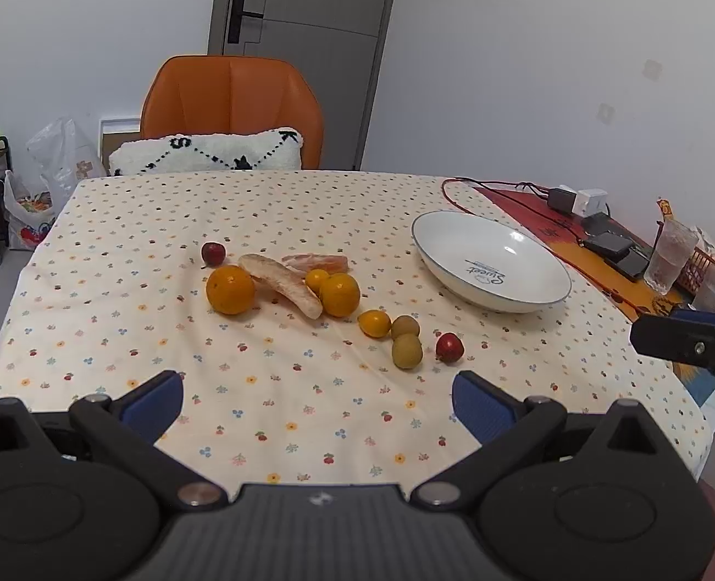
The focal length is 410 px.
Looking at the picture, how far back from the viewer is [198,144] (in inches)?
33.44

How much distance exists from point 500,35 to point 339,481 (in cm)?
152.0

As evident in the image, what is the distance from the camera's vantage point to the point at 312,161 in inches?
41.68

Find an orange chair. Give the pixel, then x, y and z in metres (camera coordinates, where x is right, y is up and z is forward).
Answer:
(232, 114), at (-0.329, 0.474, 0.988)

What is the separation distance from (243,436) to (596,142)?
3.866ft

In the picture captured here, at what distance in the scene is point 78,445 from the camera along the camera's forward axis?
7.5 centimetres

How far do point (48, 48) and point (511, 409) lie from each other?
2112 millimetres

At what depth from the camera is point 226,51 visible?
1.615m

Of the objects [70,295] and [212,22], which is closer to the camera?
[70,295]

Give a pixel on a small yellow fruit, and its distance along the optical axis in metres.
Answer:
(375, 324), 0.355 metres

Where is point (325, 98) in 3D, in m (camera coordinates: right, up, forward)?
(-0.155, 1.008, 1.977)

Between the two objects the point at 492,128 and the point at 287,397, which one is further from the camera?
the point at 492,128

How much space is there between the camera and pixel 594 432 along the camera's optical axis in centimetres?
7.6

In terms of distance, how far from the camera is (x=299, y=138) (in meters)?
1.010

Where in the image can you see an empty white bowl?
[534,295]

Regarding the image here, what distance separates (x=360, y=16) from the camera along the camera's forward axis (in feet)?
5.793

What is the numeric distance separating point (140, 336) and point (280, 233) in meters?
0.229

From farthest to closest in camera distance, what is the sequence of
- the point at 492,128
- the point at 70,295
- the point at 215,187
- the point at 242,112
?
the point at 492,128 → the point at 242,112 → the point at 215,187 → the point at 70,295

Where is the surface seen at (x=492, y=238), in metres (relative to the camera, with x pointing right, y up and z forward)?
(0.191, 0.071, 0.552)

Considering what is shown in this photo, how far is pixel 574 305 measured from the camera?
0.489m
